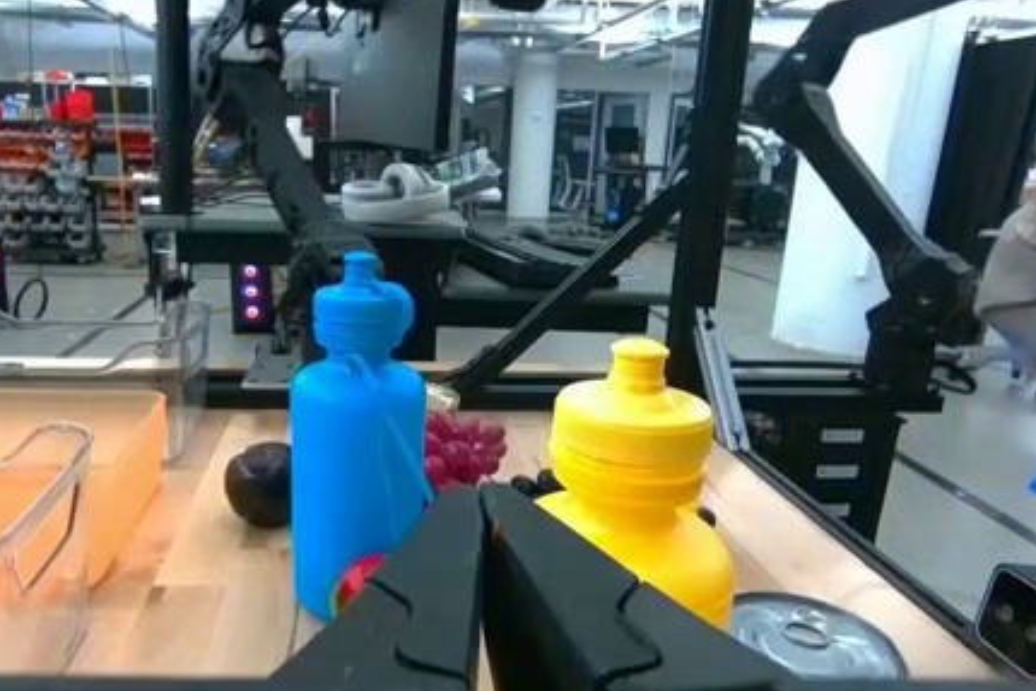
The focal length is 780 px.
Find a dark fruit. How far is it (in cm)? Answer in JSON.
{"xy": [261, 468], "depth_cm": 52.3}
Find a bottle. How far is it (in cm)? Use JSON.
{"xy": [357, 393], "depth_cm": 38.5}
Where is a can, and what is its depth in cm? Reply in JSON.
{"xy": [813, 636], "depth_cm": 37.5}
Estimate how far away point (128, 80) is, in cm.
469.3
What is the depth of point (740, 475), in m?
0.639
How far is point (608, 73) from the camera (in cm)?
448.7
